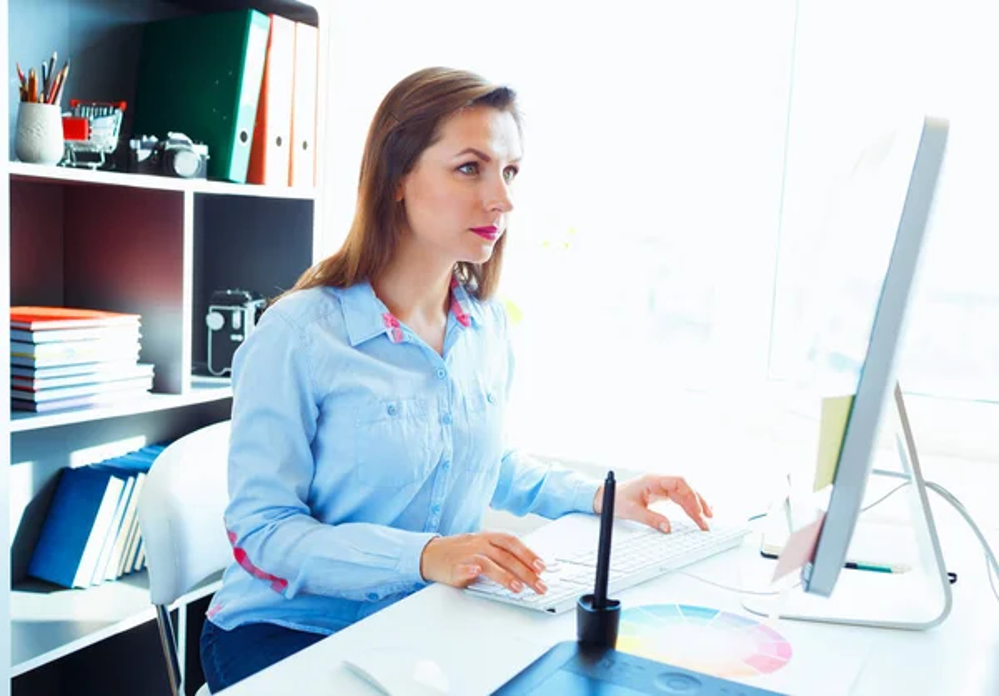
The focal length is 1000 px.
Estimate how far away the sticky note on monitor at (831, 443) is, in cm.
79.9
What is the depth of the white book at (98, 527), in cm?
191.7
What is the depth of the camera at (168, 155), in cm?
192.3
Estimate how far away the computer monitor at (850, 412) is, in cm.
74.4
